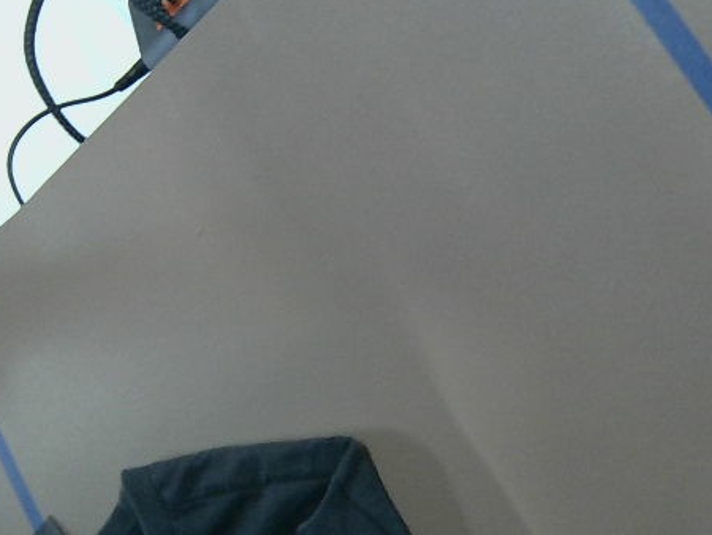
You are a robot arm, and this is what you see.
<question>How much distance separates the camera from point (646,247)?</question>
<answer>Depth: 264 mm.</answer>
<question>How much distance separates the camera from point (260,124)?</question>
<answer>Depth: 337 mm.</answer>
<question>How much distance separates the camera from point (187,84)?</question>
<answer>Depth: 354 mm.</answer>
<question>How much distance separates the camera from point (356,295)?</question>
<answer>Depth: 319 mm.</answer>
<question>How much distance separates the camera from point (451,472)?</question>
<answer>Depth: 303 mm.</answer>
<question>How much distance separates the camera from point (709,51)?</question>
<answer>Depth: 250 mm.</answer>
